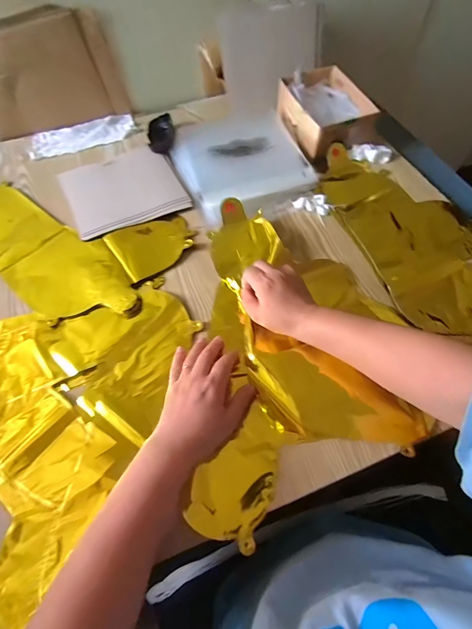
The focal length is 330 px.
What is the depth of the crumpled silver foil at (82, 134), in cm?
68.0
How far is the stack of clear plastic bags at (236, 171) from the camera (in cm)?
61.9
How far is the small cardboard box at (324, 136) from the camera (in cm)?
63.8
